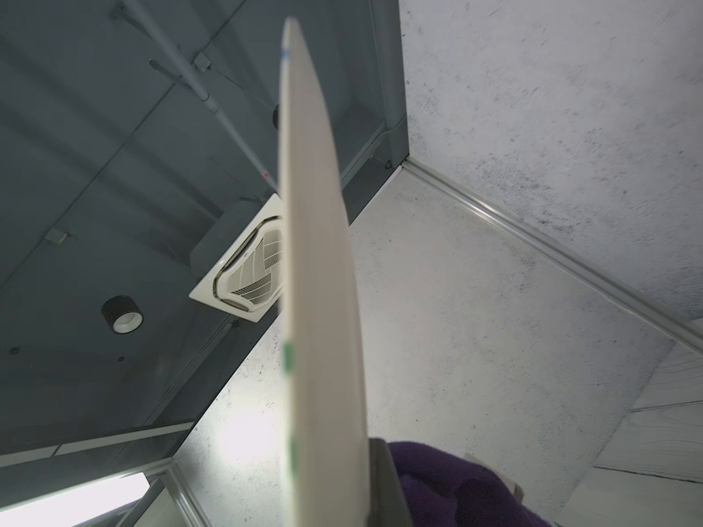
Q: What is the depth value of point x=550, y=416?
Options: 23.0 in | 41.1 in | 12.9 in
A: 23.0 in
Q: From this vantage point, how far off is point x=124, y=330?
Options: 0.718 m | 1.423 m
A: 1.423 m
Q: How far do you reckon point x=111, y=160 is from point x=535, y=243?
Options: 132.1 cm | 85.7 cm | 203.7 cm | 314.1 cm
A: 203.7 cm
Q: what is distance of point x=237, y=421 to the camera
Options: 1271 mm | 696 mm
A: 696 mm
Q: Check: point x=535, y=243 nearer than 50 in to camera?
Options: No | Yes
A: Yes
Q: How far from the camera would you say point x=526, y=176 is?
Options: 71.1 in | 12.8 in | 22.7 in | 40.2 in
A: 22.7 in
